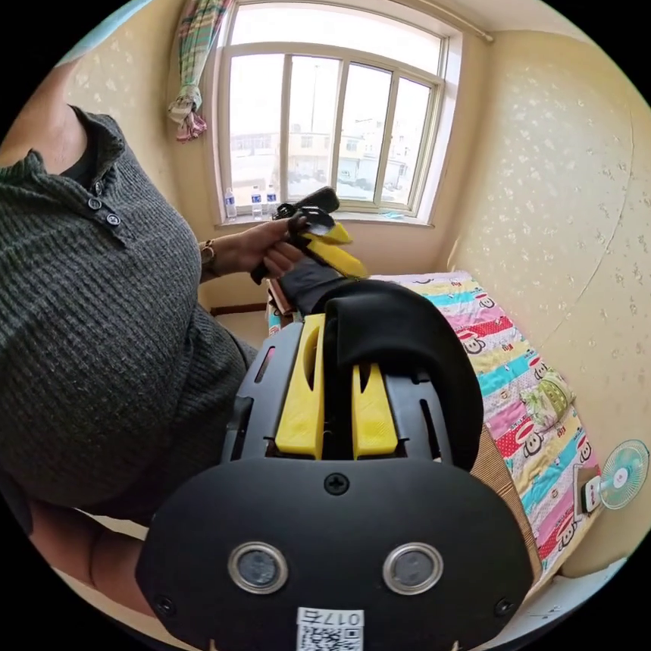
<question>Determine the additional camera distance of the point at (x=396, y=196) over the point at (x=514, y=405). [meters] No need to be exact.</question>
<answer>1.3 m</answer>
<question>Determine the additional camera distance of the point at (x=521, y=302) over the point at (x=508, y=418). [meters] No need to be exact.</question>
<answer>0.5 m</answer>
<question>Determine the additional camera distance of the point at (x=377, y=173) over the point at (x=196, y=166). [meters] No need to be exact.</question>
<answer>0.6 m</answer>
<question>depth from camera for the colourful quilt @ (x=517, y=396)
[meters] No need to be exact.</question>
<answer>1.2 m</answer>
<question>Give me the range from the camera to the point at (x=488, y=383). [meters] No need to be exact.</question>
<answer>1.3 m</answer>
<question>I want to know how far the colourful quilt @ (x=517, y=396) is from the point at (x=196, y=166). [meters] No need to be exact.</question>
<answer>3.6 m</answer>
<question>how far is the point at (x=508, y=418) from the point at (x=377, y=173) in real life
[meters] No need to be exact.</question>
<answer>2.8 m</answer>
